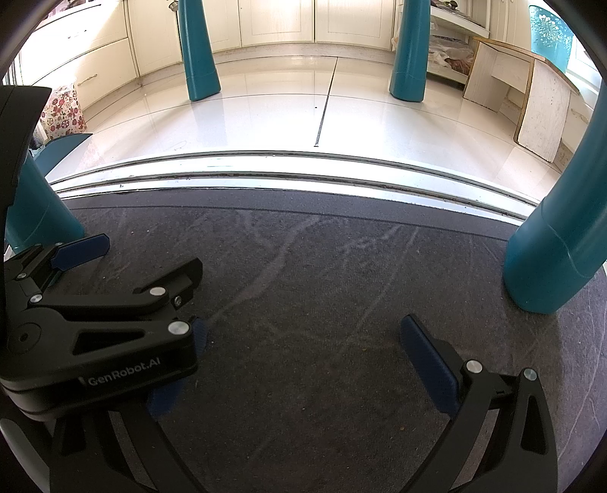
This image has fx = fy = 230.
the point at (385, 85) to the point at (463, 355) depth separation: 320 mm
camera-to-point at (268, 239) distance: 144 mm
distance camera to the point at (275, 92): 346 mm
distance camera to the point at (311, 91): 350 mm
the point at (307, 109) / the point at (463, 355) distance: 335 mm
the point at (394, 73) depth value: 325 mm
depth reading for the point at (307, 109): 287 mm
d(the point at (385, 85), the point at (311, 91)): 214 mm
